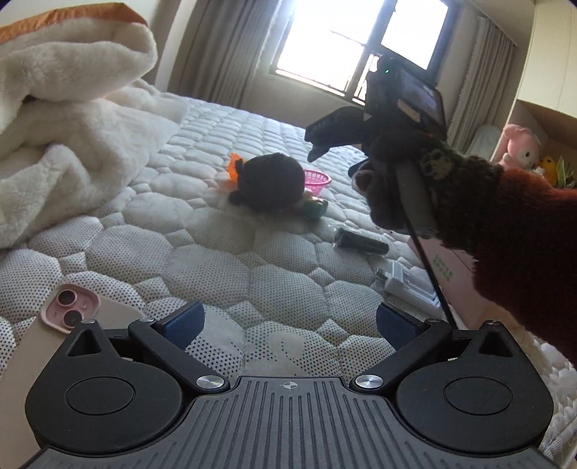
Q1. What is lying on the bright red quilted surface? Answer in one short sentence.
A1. The quilted surface is pale grey or white, not bright red, and a dark round object and several small items are lying on it.

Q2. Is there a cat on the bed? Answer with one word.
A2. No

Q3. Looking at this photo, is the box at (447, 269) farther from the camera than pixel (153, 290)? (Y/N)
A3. Y

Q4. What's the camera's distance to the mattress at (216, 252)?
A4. 0.237 m

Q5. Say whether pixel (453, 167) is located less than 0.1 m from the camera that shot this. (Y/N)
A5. N

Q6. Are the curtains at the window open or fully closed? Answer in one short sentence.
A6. The curtains are open, with daylight coming through the window.

